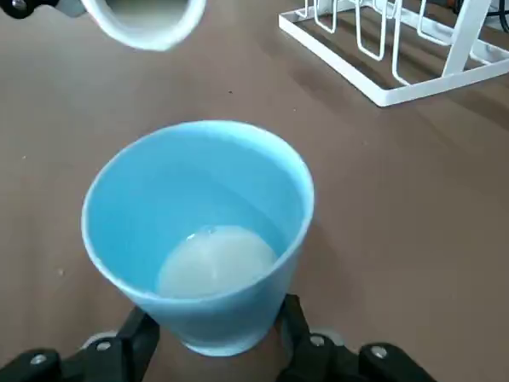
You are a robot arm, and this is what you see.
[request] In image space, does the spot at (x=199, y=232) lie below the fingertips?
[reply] no
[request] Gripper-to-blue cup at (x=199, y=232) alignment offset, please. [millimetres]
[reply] 12 mm to the left, 31 mm up
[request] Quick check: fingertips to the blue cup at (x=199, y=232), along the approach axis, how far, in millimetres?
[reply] approximately 18 mm
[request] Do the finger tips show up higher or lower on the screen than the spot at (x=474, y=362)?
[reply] higher
